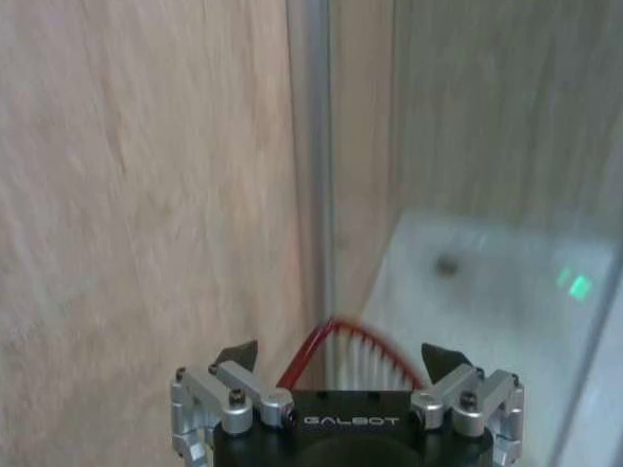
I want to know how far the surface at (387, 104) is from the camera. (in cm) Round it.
42
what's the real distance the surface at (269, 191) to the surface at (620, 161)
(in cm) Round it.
37
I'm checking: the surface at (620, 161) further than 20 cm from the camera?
Yep.
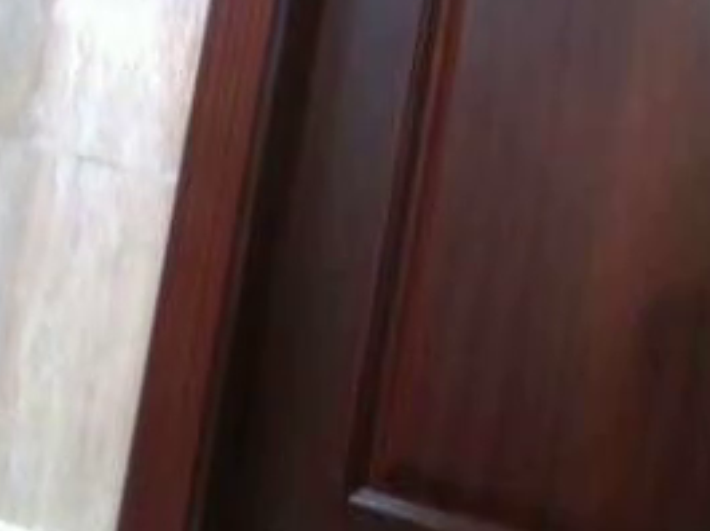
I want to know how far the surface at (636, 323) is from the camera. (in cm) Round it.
89
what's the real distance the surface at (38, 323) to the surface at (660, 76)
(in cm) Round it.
67
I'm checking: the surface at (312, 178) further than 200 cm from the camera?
Nope.
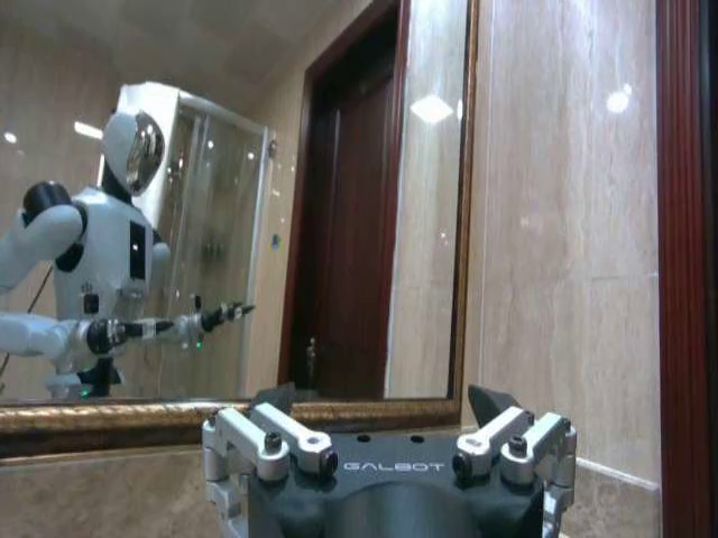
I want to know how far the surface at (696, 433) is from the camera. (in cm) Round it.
60
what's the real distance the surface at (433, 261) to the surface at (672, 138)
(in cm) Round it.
59
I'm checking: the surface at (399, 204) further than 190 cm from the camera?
Nope.
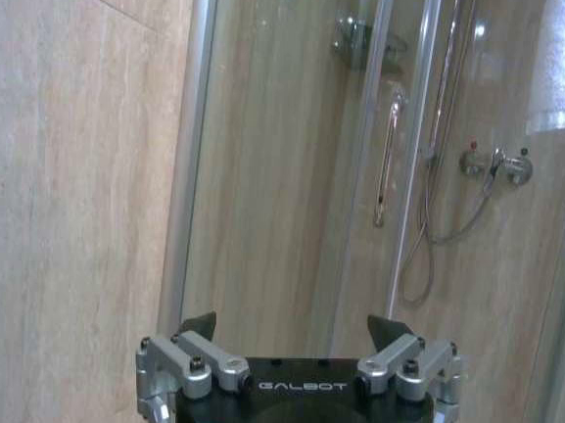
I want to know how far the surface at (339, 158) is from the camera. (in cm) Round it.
54
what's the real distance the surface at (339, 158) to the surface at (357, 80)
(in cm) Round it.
10
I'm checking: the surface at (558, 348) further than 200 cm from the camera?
Nope.
